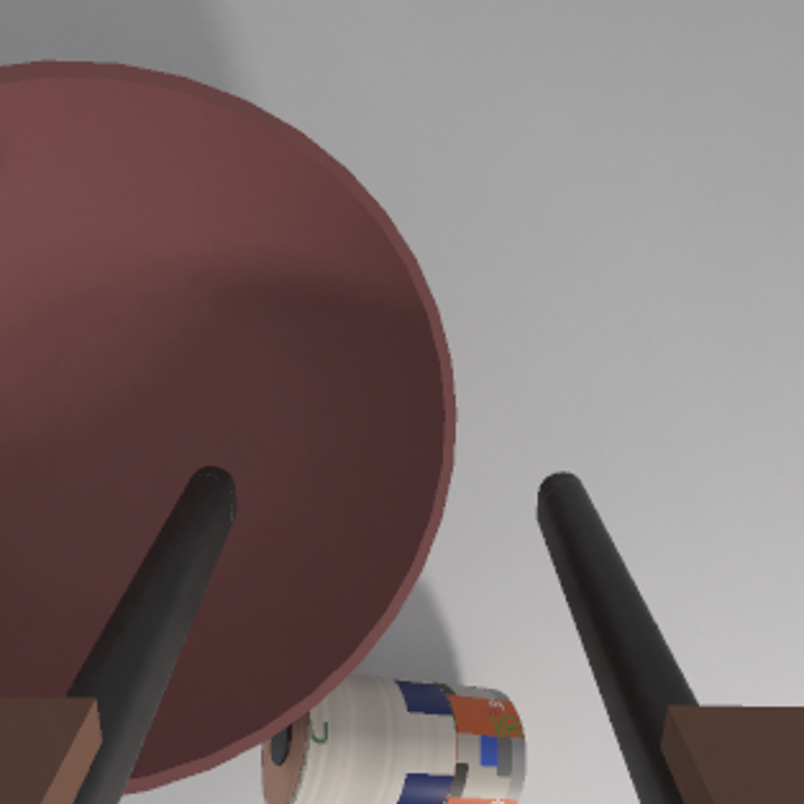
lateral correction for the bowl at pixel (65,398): Left: 7.4 cm
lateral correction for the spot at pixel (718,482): Right
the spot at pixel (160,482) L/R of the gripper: Left
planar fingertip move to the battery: Right: 0.2 cm and down: 7.7 cm
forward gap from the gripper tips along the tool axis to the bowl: 3.6 cm
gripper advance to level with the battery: 1.4 cm
